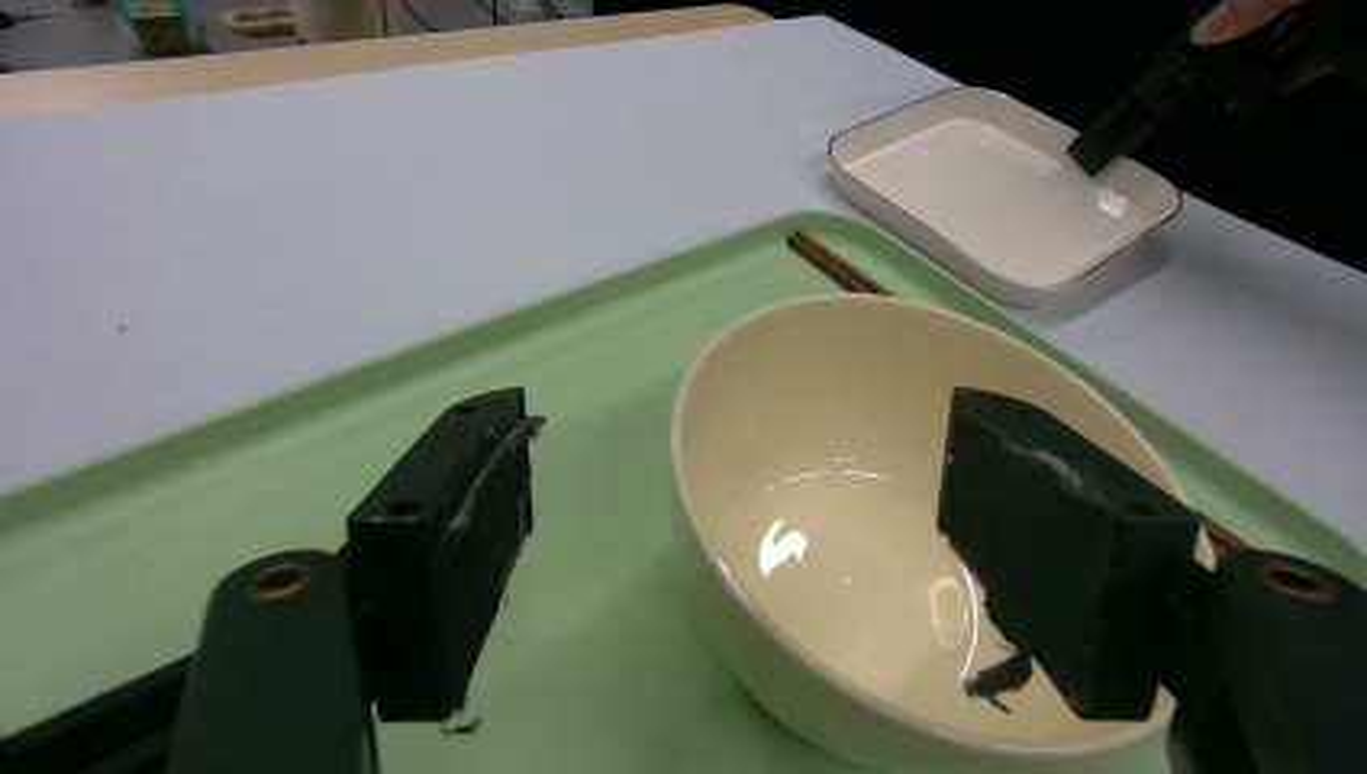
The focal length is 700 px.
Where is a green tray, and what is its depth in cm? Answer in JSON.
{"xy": [604, 694], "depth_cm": 17.2}
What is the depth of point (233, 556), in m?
0.178
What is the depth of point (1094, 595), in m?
0.070
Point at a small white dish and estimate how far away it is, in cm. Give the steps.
Pixel: (955, 169)
Edge pixels: (864, 126), (1113, 255)
Apparent span = √((1113 - 864)² + (255 - 126)²) = 280 px
Actual span ≈ 15.5 cm
Depth = focal length × actual span / apparent span = 700 × 15.5 / 280 = 38.8 cm
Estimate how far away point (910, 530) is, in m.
0.211
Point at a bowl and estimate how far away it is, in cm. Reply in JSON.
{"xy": [846, 627], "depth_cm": 19.2}
